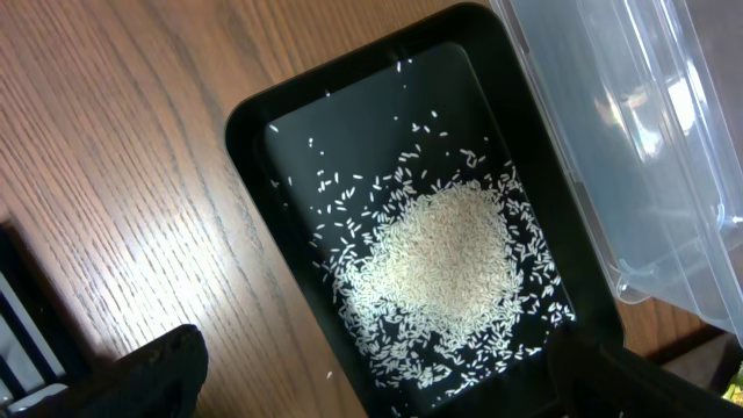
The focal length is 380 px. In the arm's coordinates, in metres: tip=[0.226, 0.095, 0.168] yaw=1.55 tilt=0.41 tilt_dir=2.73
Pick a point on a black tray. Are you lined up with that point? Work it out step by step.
Black tray: pixel (457, 47)
Where the gripper would land: (332, 239)
Offset right in the picture: about 0.087 m
Offset up in the picture: about 0.136 m
Picture right, in the arm's axes = (cos(yaw), sin(yaw)) = (cos(1.55), sin(1.55)) = (0.021, 1.000)
Picture up, in the arm's axes = (-sin(yaw), cos(yaw)) = (-1.000, 0.021)
Move = offset right * picture right + offset up * picture up = 0.087 * (0.021, 1.000) + 0.136 * (-1.000, 0.021) = (-0.134, 0.090) m
Goal = tip + move = (0.226, 0.095) + (-0.134, 0.090) = (0.092, 0.185) m
Length of the move = sqrt((-0.134)^2 + 0.090^2) = 0.161 m
Lined up (within 0.02 m)? 0.161 >= 0.02, so no
